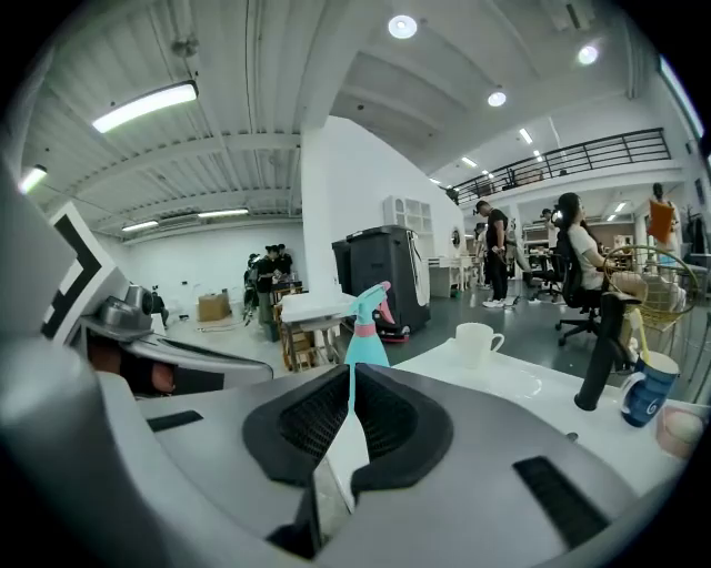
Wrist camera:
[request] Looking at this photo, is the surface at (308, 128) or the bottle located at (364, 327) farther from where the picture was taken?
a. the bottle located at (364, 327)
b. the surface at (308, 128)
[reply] b.
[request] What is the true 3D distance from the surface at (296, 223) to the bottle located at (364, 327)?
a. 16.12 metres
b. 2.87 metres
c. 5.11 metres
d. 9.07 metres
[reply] c.
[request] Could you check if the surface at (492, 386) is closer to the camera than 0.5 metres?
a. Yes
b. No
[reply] a.
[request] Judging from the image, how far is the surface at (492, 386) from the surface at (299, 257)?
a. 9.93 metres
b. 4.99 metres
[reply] b.
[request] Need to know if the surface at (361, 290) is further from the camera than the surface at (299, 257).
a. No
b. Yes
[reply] a.
